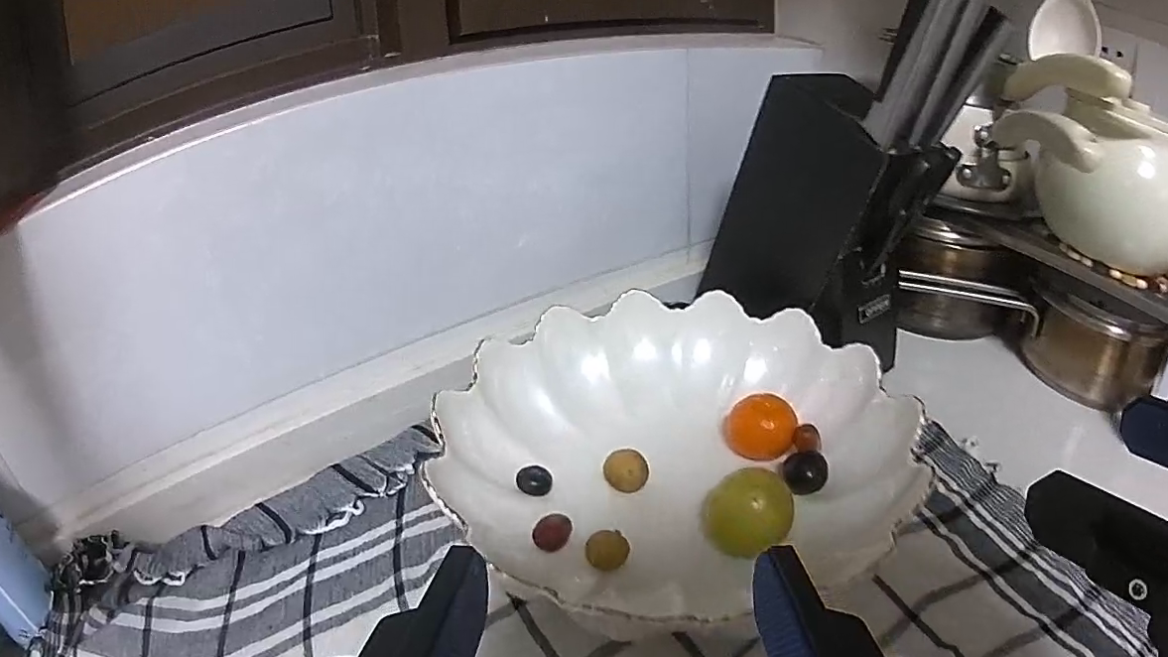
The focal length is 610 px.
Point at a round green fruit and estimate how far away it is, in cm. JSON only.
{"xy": [747, 511], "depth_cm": 31.0}
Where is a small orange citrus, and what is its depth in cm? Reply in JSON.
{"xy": [761, 425], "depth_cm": 37.5}
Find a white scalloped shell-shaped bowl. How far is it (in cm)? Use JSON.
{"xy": [527, 412], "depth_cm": 40.6}
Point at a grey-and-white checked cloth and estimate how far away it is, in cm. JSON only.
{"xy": [210, 621], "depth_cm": 29.6}
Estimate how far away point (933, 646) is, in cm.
27.4
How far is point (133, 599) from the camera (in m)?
0.283
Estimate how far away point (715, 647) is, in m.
0.289
